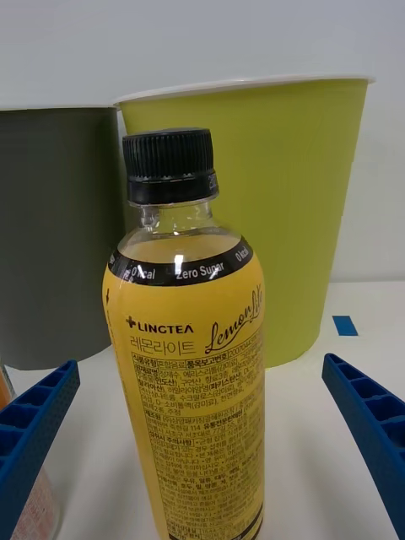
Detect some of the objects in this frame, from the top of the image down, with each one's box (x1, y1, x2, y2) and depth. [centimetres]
- dark gray bin: [0, 108, 124, 370]; 26.7 cm
- yellow plastic bottle: [103, 128, 264, 540]; 10.2 cm
- blue tape piece: [332, 316, 359, 336]; 35.2 cm

